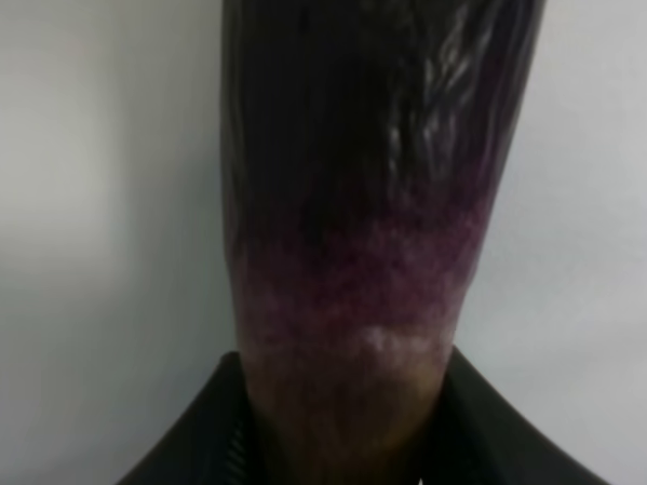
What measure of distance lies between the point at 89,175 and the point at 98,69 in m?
0.017

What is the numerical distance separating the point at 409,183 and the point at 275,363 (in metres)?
0.030

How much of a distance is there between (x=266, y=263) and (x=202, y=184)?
3.5 cm

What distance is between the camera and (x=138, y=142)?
106mm

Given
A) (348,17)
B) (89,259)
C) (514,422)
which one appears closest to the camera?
(348,17)

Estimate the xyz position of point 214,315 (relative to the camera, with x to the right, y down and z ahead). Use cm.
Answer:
(-1.9, 1.3, 11.4)

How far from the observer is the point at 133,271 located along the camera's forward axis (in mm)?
111

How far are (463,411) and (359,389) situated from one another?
18 millimetres

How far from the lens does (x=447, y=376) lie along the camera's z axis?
101mm

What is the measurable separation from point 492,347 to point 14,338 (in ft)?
0.274

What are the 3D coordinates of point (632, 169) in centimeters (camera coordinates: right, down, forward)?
(5.3, -1.3, 11.4)

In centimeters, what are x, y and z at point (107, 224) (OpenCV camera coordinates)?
(-3.6, -0.3, 10.9)

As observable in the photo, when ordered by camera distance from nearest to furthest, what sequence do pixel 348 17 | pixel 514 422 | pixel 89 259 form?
1. pixel 348 17
2. pixel 514 422
3. pixel 89 259

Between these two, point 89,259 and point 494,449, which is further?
point 89,259

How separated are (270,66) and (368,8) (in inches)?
0.47

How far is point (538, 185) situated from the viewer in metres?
0.114

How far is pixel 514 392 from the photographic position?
12.3 centimetres

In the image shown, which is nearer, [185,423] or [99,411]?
[185,423]

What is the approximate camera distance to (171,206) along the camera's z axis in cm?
10.9

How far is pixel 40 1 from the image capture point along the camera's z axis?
10.0 cm

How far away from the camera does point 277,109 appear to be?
7.1cm

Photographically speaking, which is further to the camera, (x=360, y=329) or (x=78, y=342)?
(x=78, y=342)

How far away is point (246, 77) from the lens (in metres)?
0.072
